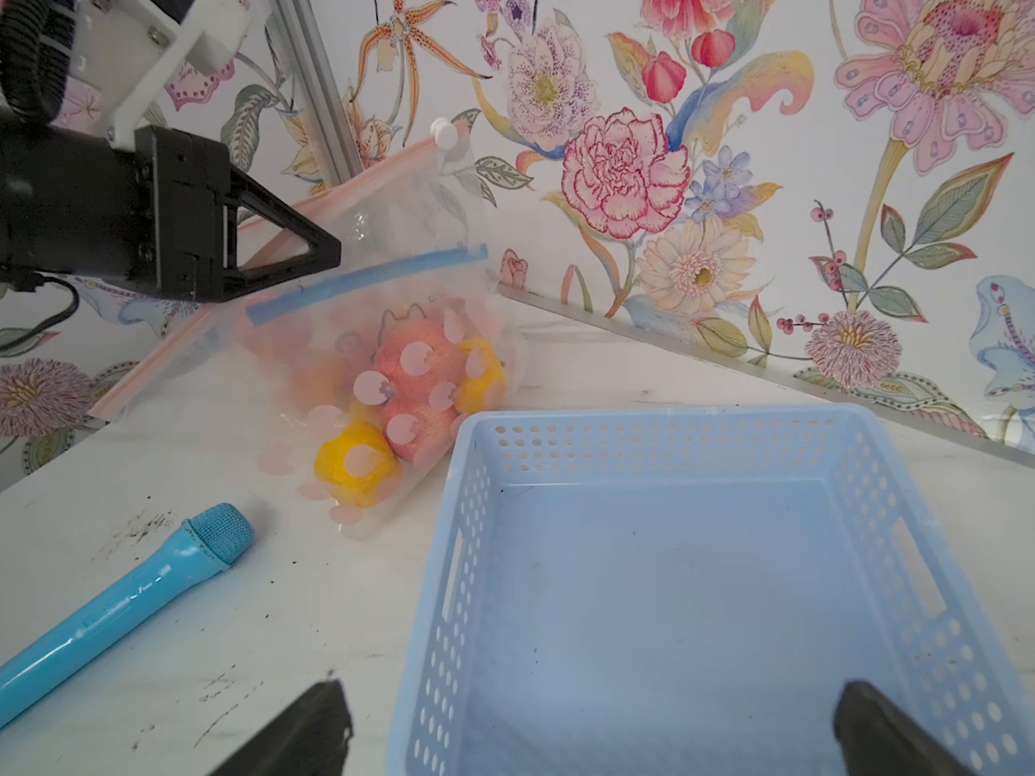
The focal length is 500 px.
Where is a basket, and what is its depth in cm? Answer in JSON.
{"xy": [662, 446], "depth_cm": 43.9}
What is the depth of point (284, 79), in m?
0.660
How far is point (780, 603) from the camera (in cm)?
38.7
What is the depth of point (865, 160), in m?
0.444
